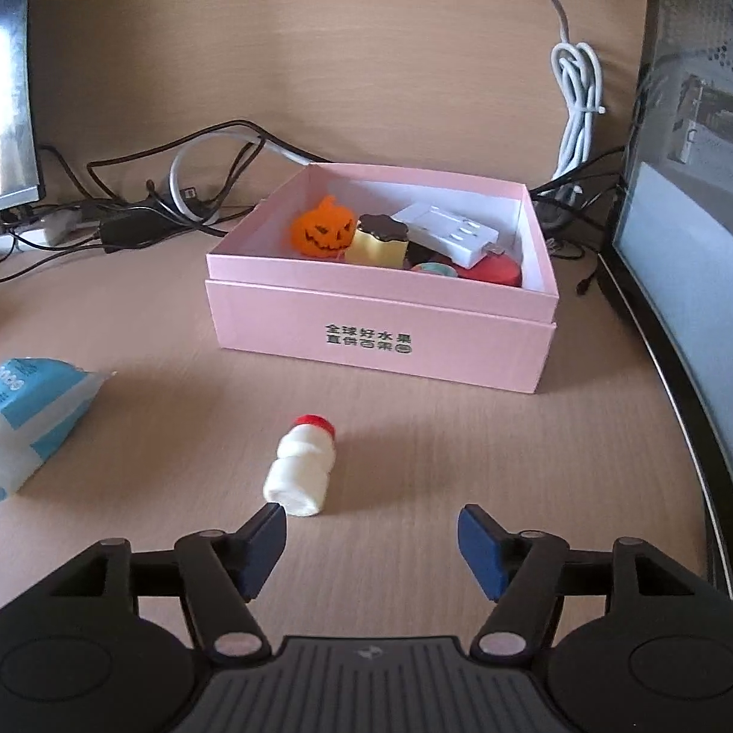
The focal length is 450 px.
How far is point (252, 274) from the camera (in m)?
0.23
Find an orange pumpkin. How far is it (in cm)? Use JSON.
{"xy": [321, 229], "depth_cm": 33.9}
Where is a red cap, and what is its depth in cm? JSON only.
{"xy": [314, 421], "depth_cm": 21.3}
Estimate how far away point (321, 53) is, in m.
0.32
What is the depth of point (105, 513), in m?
0.19
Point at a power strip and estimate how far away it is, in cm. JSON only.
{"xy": [136, 211], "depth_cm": 38.2}
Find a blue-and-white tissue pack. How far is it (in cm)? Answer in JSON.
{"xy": [12, 422], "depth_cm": 18.0}
